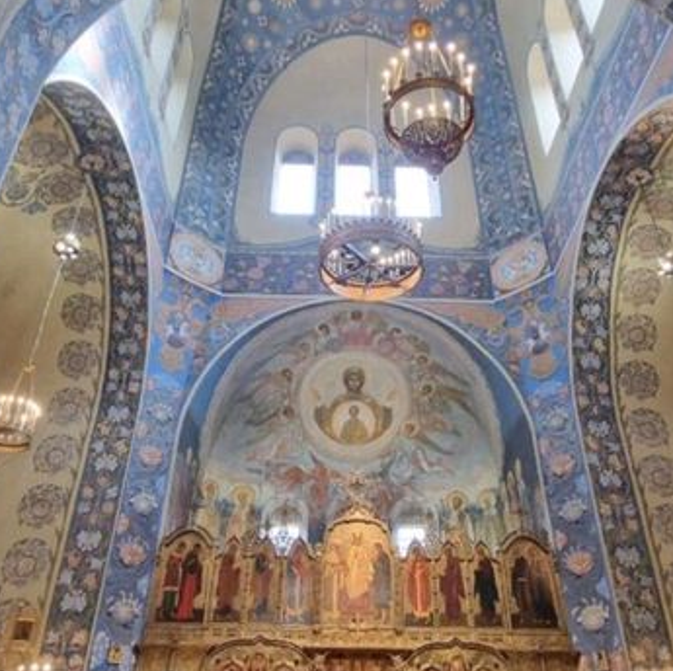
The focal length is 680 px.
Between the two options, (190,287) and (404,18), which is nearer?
(190,287)

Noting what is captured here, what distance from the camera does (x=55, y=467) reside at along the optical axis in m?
11.3

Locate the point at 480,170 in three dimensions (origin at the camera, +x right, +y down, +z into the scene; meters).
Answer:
(3.16, -3.63, 14.50)

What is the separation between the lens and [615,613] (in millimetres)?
10458

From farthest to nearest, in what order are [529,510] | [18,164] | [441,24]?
[441,24], [529,510], [18,164]

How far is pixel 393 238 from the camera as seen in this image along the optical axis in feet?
36.3

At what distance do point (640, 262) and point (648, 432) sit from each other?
2856mm

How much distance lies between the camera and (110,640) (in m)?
10.4

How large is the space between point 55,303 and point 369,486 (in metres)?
6.76

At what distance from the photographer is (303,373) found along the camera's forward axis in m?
14.3

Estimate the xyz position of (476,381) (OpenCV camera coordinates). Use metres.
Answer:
(2.79, 0.86, 13.59)

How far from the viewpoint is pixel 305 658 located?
1127 centimetres

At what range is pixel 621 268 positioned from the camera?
11.3 meters

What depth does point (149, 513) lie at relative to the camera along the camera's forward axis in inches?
441

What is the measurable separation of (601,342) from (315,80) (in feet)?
29.1

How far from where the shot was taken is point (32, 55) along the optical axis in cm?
568

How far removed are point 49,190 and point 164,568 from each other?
642 centimetres

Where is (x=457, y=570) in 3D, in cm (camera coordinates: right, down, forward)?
(207, 394, 1203)

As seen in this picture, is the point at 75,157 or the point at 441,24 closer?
the point at 75,157

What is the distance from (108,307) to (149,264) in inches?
39.1

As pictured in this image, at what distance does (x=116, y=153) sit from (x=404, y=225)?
4.78 meters

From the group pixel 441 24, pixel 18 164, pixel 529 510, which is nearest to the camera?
pixel 18 164

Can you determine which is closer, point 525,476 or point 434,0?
point 525,476
